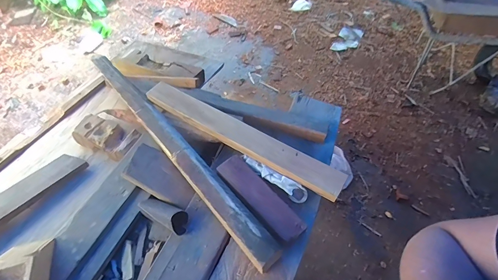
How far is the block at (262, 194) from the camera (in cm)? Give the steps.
Opposite edges: (224, 161), (298, 236)
Real size ≈ 18.2 cm
Apparent size = √((298 − 224)² + (236 − 161)²) = 105 px
Focal length ≈ 300 px
Depth = focal length × real size ÷ apparent size = 300 × 18.2 ÷ 105 = 52.0 cm
